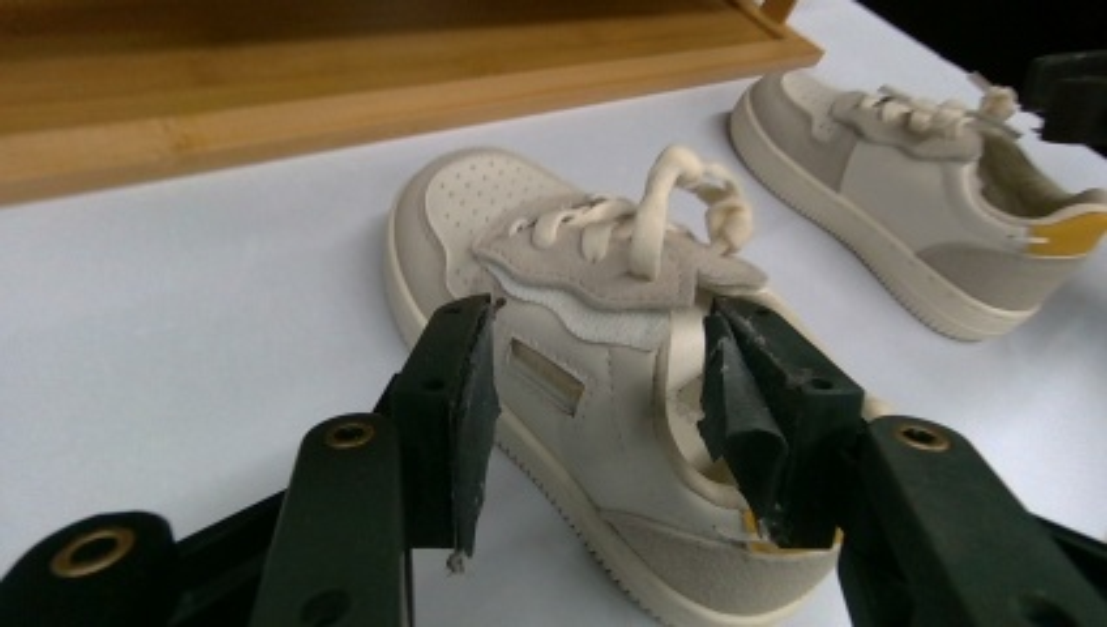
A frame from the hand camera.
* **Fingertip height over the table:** 0.065 m.
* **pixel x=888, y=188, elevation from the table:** 0.035 m.
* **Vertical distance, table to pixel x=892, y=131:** 0.053 m.
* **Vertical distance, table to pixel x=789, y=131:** 0.026 m.
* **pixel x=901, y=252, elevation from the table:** 0.019 m.
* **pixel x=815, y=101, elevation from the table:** 0.038 m.
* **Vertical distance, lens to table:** 0.154 m.
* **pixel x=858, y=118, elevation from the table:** 0.048 m.
